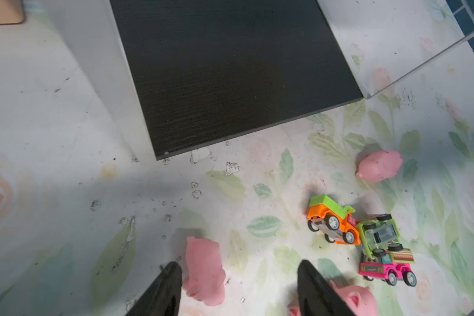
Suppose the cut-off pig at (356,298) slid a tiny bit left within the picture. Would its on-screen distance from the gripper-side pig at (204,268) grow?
no

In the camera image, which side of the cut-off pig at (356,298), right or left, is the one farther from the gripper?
right

